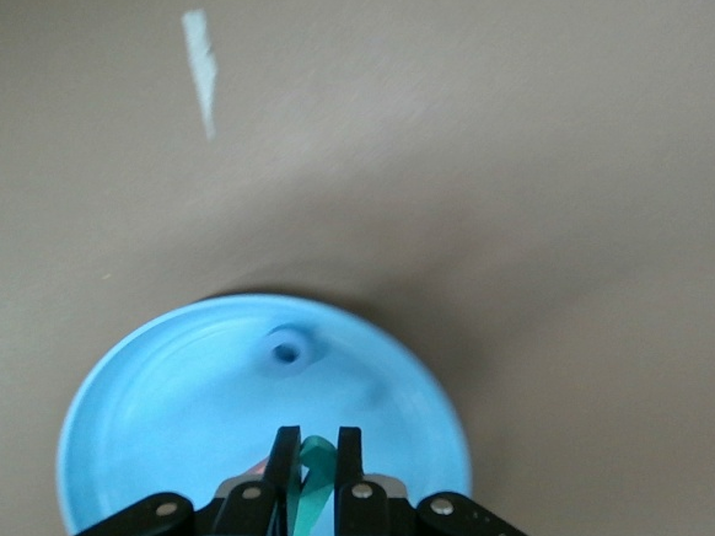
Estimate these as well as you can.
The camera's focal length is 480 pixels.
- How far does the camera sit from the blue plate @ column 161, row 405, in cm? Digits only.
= 23.7
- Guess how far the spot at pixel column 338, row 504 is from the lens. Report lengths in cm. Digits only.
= 11.3
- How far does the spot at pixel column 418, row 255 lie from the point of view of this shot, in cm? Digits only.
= 23.2
